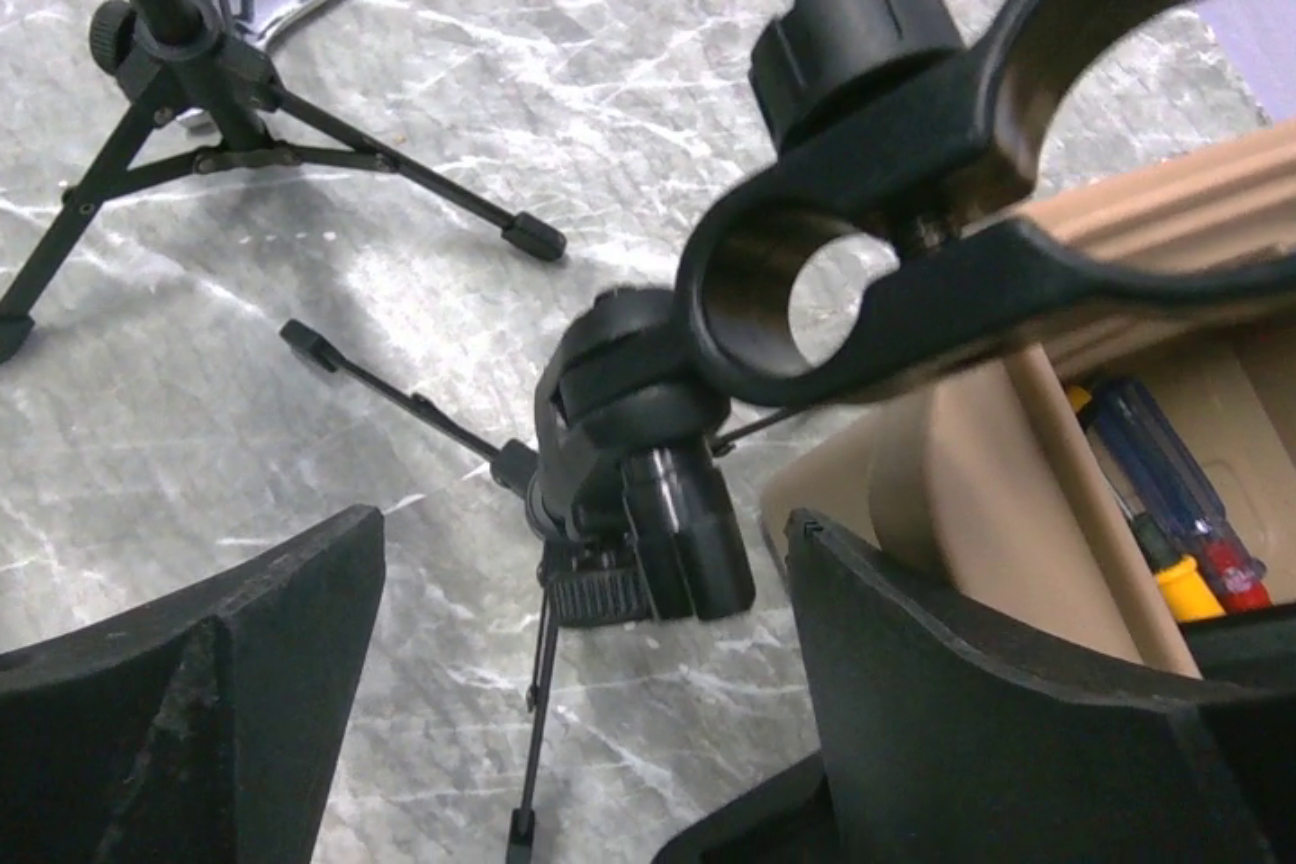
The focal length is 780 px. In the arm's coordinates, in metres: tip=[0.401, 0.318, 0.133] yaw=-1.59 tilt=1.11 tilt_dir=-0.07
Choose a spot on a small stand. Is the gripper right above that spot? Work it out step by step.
Small stand: pixel (175, 62)
Spot straight below the gripper: (581, 526)
Gap right in the picture ≈ -0.112 m
Gap up in the picture ≈ 0.133 m
Picture right, in the arm's axes = (cos(yaw), sin(yaw)) = (cos(-1.59), sin(-1.59)) = (-0.019, -1.000)
Picture up, in the arm's axes = (-sin(yaw), cos(yaw)) = (1.000, -0.019)
Move = gap right × picture right + gap up × picture up = -0.112 × (-0.019, -1.000) + 0.133 × (1.000, -0.019) = (0.135, 0.109) m
Target = tip + move = (0.401, 0.318) + (0.135, 0.109) = (0.536, 0.427) m
Length of the move = √(0.135² + 0.109²) = 0.174 m
Lined up (within 0.02 m)? 0.174 ≥ 0.02, so no
